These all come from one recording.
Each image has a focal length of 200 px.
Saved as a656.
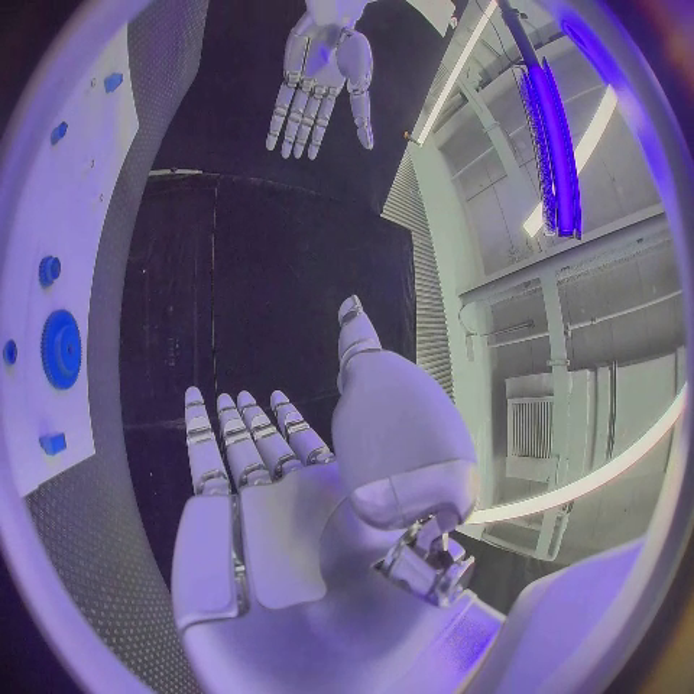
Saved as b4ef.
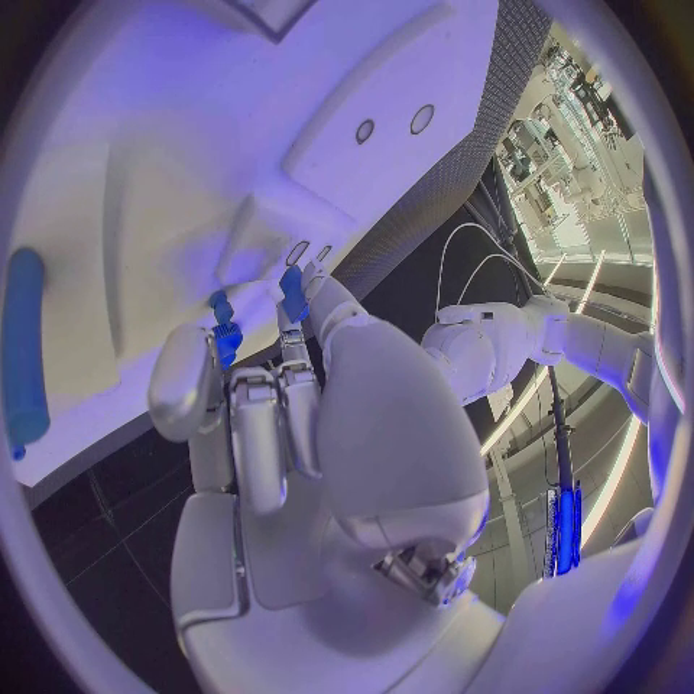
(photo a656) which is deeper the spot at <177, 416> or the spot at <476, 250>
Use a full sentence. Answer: As for the spot at <177, 416> and the spot at <476, 250>, the farther away is the spot at <476, 250>.
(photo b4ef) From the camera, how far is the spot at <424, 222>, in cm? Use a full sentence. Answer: The spot at <424, 222> appears at a camera distance of 34.4 centimetres.
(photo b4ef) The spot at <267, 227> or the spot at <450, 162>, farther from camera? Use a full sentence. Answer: As for the spot at <267, 227> and the spot at <450, 162>, the farther away is the spot at <450, 162>.
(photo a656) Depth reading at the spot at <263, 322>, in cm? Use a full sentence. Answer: Seen from the camera, the spot at <263, 322> lies at a depth of 77.7 centimetres.
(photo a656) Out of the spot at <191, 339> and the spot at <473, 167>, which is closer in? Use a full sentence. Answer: The nearer to the camera, of the spot at <191, 339> and the spot at <473, 167>, is the spot at <191, 339>.
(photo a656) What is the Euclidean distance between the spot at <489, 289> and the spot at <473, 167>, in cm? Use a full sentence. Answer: As the crow flies, the spot at <489, 289> to the spot at <473, 167> is 154.3 centimetres.
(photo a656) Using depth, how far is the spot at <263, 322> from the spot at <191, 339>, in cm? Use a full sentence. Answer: The actual distance between the spot at <263, 322> and the spot at <191, 339> is close to 30.3 centimetres.
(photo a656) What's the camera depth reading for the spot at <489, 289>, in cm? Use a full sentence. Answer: The depth of the spot at <489, 289> is 161.4 centimetres.
